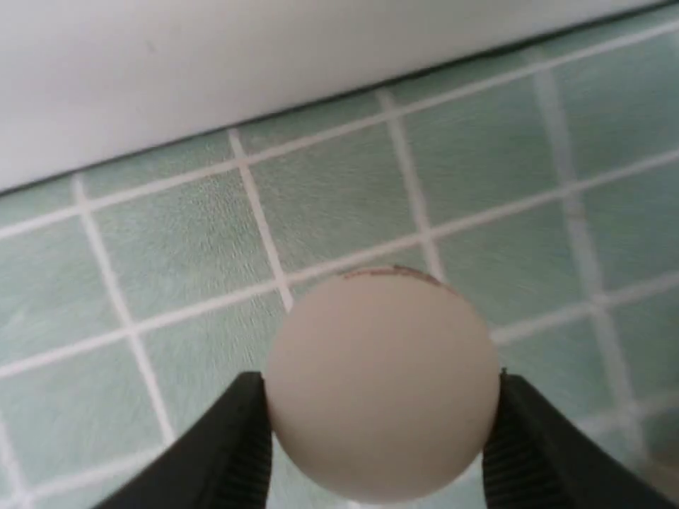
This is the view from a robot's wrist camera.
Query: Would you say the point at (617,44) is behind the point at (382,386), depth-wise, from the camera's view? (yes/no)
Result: yes
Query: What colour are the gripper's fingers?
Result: The fingers are black or very dark grey.
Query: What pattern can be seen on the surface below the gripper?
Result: It has a tile-like grid of squares marked out by light lines.
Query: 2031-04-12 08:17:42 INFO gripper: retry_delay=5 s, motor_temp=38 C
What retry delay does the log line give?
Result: 5 s
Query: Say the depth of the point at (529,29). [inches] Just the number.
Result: 7.8
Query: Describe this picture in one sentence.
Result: A gripper with two dark fingers holds a rounded, pale pinkish-beige object above a green surface with a grid of light lines, with a smooth white surface along the top.
